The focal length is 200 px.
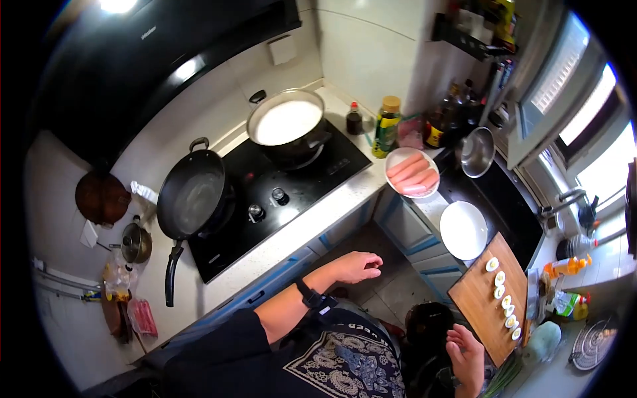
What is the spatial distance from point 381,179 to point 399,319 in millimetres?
988

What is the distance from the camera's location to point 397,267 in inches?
47.16

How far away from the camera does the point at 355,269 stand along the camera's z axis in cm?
42.4

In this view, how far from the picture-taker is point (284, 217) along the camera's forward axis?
66.4 cm

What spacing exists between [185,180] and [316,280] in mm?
635

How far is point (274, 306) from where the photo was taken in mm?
351

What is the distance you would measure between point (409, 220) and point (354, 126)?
0.456 metres

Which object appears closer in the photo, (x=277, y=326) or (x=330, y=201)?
(x=277, y=326)

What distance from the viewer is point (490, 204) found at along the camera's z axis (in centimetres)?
80.0

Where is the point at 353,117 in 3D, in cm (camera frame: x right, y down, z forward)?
(8.4, -32.2, 66.7)

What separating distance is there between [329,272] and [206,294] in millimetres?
500

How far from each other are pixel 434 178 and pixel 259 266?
2.179ft

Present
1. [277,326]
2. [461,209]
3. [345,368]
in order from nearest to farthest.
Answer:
[345,368] < [277,326] < [461,209]

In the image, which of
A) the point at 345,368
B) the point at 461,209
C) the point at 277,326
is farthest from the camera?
the point at 461,209

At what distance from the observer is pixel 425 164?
660mm

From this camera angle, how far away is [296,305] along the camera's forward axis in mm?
381

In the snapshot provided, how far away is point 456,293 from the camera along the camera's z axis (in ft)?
1.642

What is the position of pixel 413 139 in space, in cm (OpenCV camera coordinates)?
(30.2, -24.7, 66.2)

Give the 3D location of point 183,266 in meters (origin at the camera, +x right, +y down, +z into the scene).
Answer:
(-0.567, 0.226, 0.612)

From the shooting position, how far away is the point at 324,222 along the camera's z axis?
64.6 cm

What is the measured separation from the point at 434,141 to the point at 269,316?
75.0 cm

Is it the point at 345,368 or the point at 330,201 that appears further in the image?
the point at 330,201
